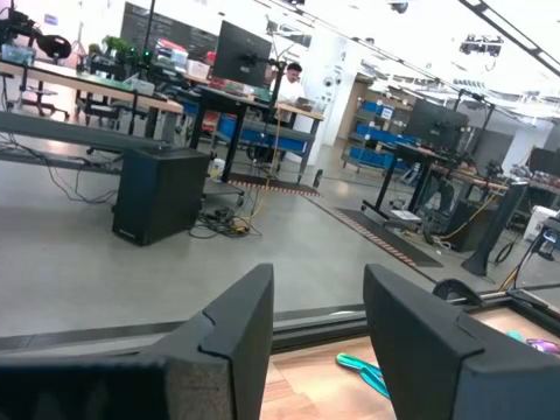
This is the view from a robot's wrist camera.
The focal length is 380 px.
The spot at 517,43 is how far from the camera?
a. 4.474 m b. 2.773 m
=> a. 4.474 m
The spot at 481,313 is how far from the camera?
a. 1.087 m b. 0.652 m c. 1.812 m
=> b. 0.652 m
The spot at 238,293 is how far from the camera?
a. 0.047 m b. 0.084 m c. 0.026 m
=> b. 0.084 m
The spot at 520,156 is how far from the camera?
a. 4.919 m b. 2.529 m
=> a. 4.919 m
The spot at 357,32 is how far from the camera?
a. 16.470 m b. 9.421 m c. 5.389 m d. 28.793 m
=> c. 5.389 m
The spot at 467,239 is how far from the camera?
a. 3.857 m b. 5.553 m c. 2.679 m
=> a. 3.857 m
